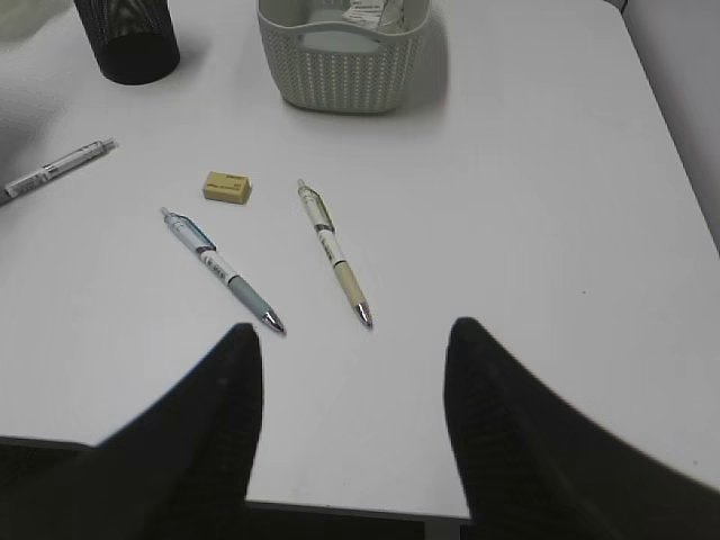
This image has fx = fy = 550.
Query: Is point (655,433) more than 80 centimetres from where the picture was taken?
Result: no
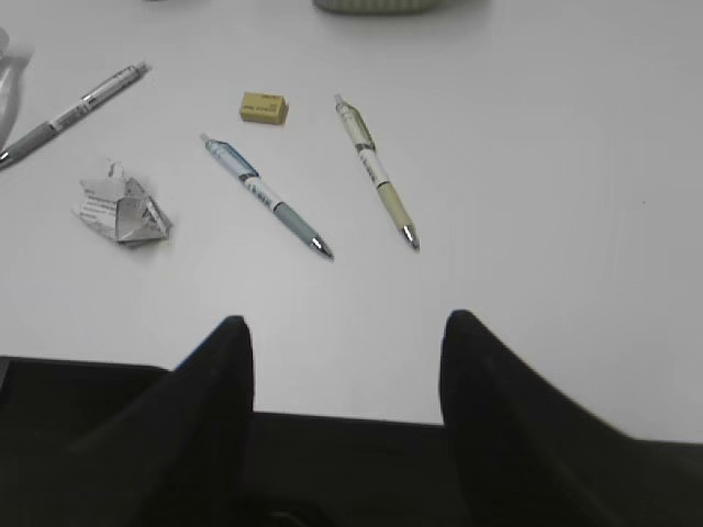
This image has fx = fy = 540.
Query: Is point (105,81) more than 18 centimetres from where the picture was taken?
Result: yes
